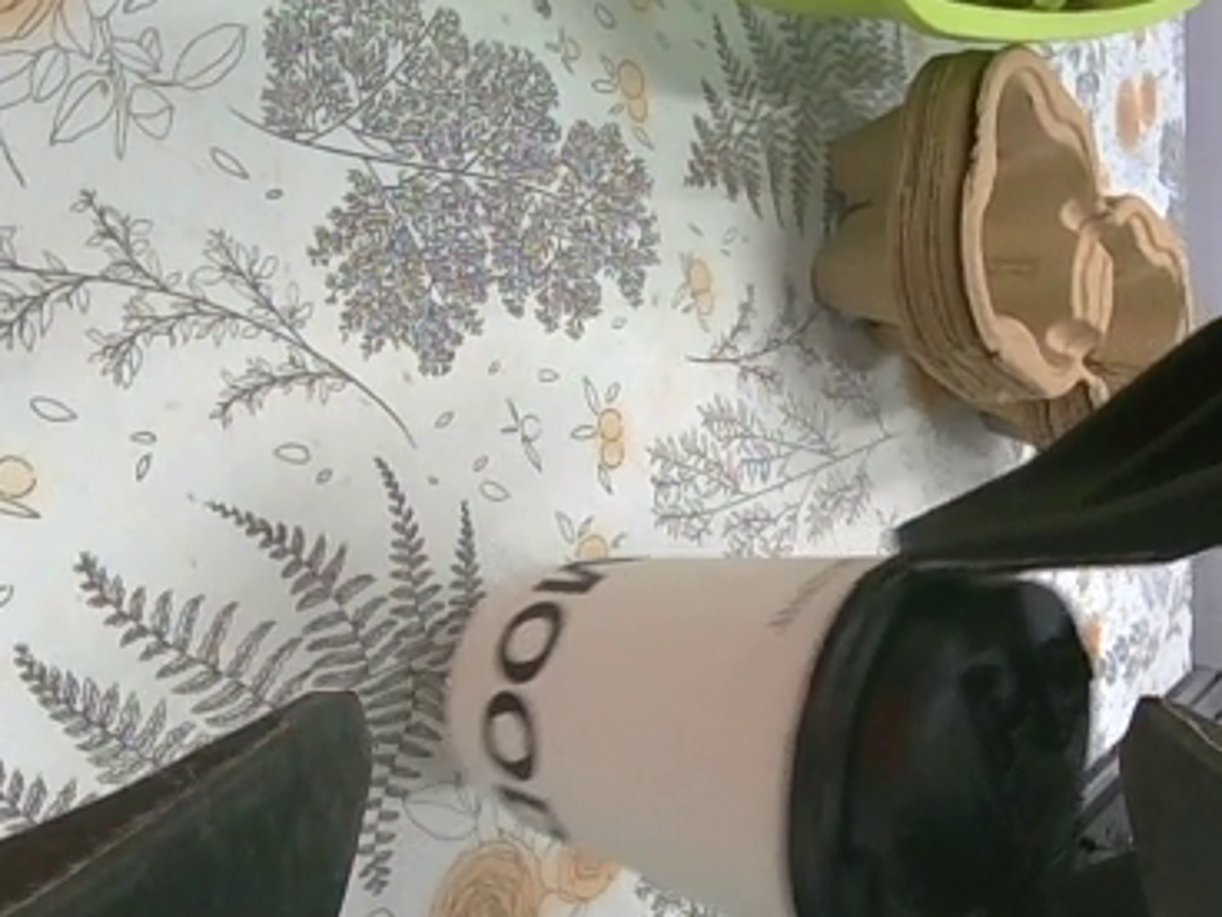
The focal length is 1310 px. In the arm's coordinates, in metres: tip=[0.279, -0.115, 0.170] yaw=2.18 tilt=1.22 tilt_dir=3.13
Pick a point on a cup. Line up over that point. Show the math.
Cup: pixel (831, 749)
Spot straight below the gripper: (32, 662)
Error right in the picture ≈ 0.066 m
Error up in the picture ≈ -0.012 m
Picture right, in the arm's axes = (cos(yaw), sin(yaw)) = (cos(2.18), sin(2.18)) = (-0.572, 0.820)
Picture up, in the arm's axes = (-sin(yaw), cos(yaw)) = (-0.820, -0.572)
Move = error right × picture right + error up × picture up = 0.066 × (-0.572, 0.820) + (-0.012) × (-0.820, -0.572) = (-0.028, 0.061) m
Goal = tip + move = (0.279, -0.115) + (-0.028, 0.061) = (0.251, -0.054) m
Distance to move = √((-0.028)² + 0.061²) = 0.067 m
Lined up already (within 0.02 m)? 0.067 ≥ 0.02, so no
